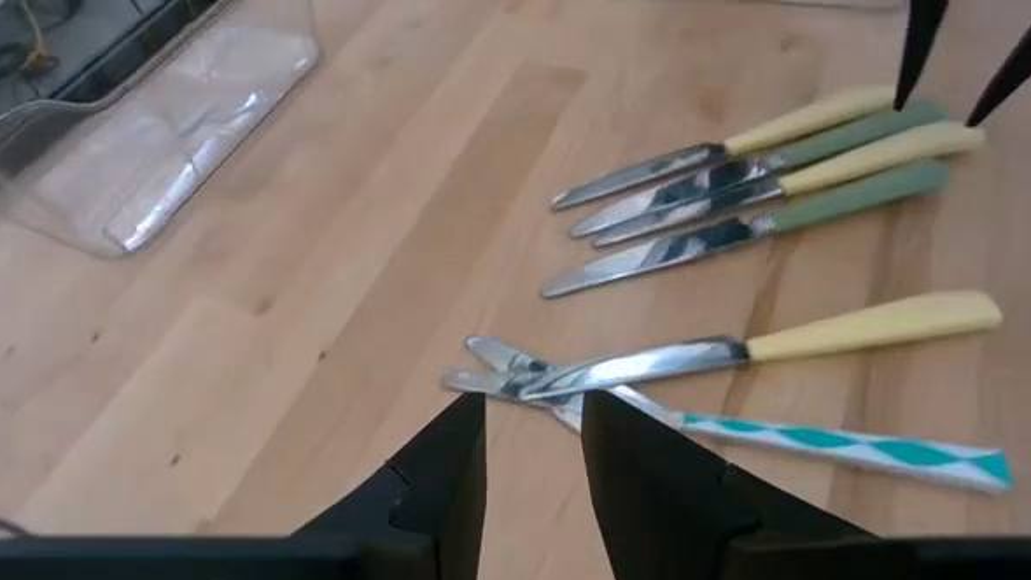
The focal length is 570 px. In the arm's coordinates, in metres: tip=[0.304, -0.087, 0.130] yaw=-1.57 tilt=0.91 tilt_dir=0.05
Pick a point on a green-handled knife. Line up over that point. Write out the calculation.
Green-handled knife: at (918, 177)
Going straight down, the gripper lands at: (527, 552)
Offset right in the picture ~ 0.214 m
Offset up in the picture ~ 0.179 m
Picture right, in the arm's axes = (cos(yaw), sin(yaw)) = (cos(-1.57), sin(-1.57)) = (0.001, -1.000)
Picture up, in the arm's axes = (-sin(yaw), cos(yaw)) = (1.000, 0.001)
Move = offset right * picture right + offset up * picture up = 0.214 * (0.001, -1.000) + 0.179 * (1.000, 0.001) = (0.179, -0.214) m
Target = tip + move = (0.304, -0.087) + (0.179, -0.214) = (0.483, -0.301) m
Length of the move = sqrt(0.179**2 + (-0.214)**2) = 0.279 m
Lined up before the move (within 0.02 m)? 0.279 >= 0.02, so no
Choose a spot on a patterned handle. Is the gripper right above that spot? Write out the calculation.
Patterned handle: at (968, 466)
Going straight down, the gripper lands at: (527, 552)
Offset right in the picture ~ 0.176 m
Offset up in the picture ~ 0.026 m
Picture right, in the arm's axes = (cos(yaw), sin(yaw)) = (cos(-1.57), sin(-1.57)) = (0.001, -1.000)
Picture up, in the arm's axes = (-sin(yaw), cos(yaw)) = (1.000, 0.001)
Move = offset right * picture right + offset up * picture up = 0.176 * (0.001, -1.000) + 0.026 * (1.000, 0.001) = (0.026, -0.176) m
Target = tip + move = (0.304, -0.087) + (0.026, -0.176) = (0.330, -0.263) m
Length of the move = sqrt(0.026**2 + (-0.176)**2) = 0.178 m
Lined up (within 0.02 m)? 0.178 >= 0.02, so no
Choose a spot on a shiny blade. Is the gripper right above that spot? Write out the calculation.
Shiny blade: at (695, 156)
Going straight down, the gripper lands at: (527, 552)
Offset right in the picture ~ 0.108 m
Offset up in the picture ~ 0.214 m
Picture right, in the arm's axes = (cos(yaw), sin(yaw)) = (cos(-1.57), sin(-1.57)) = (0.001, -1.000)
Picture up, in the arm's axes = (-sin(yaw), cos(yaw)) = (1.000, 0.001)
Move = offset right * picture right + offset up * picture up = 0.108 * (0.001, -1.000) + 0.214 * (1.000, 0.001) = (0.214, -0.108) m
Target = tip + move = (0.304, -0.087) + (0.214, -0.108) = (0.518, -0.195) m
Length of the move = sqrt(0.214**2 + (-0.108)**2) = 0.240 m
Lined up (within 0.02 m)? 0.240 >= 0.02, so no
